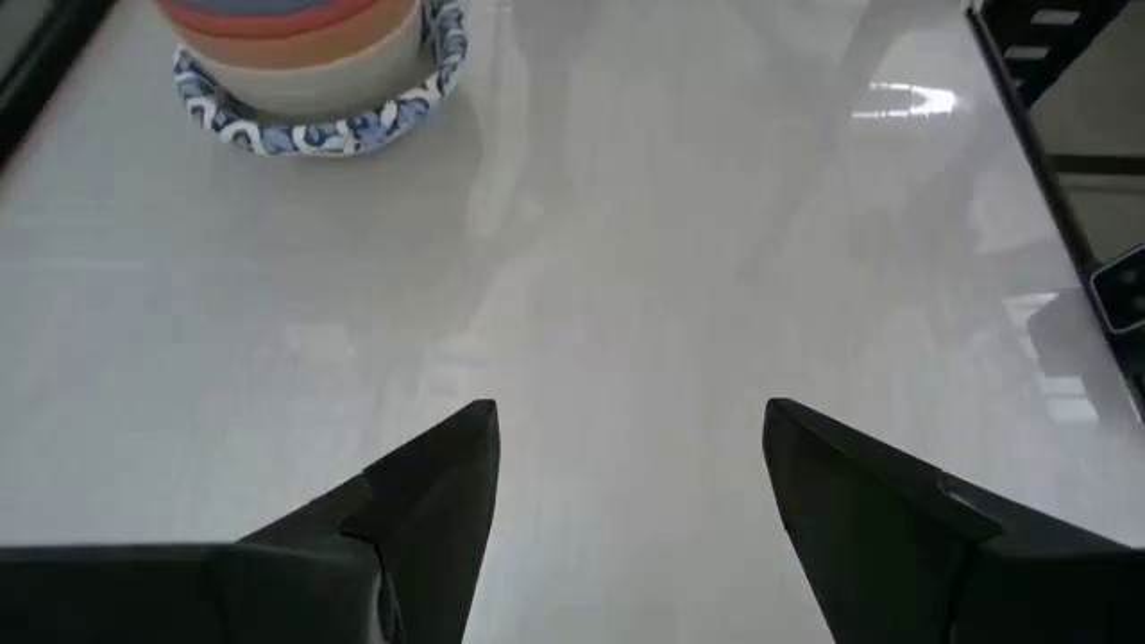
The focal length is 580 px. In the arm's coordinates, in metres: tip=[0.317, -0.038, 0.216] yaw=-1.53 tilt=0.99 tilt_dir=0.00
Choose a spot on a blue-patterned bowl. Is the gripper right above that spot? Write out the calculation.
Blue-patterned bowl: at (355, 135)
Where the gripper would land: (577, 630)
Gap right in the image ≈ -0.154 m
Gap up in the image ≈ 0.284 m
Image right, in the arm's axes = (cos(yaw), sin(yaw)) = (cos(-1.53), sin(-1.53)) = (0.041, -0.999)
Image up, in the arm's axes = (-sin(yaw), cos(yaw)) = (0.999, 0.041)
Move = gap right × image right + gap up × image up = -0.154 × (0.041, -0.999) + 0.284 × (0.999, 0.041) = (0.277, 0.165) m
New position = tip + move = (0.317, -0.038) + (0.277, 0.165) = (0.594, 0.127) m
Distance to move = √(0.277² + 0.165²) = 0.322 m
Lined up (within 0.02 m)? 0.322 ≥ 0.02, so no
